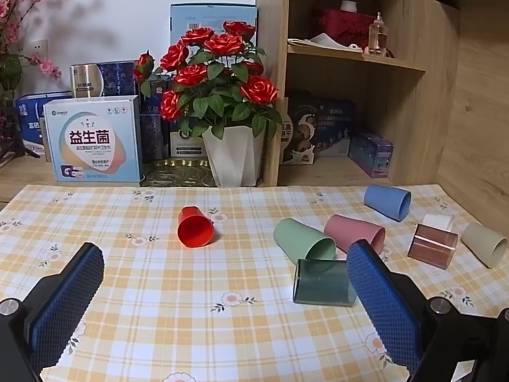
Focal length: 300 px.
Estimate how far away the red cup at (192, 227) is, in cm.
55.0
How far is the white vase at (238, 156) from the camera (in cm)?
76.1
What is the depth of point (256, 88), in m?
0.624
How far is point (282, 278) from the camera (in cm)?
46.5
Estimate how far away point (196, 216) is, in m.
0.531
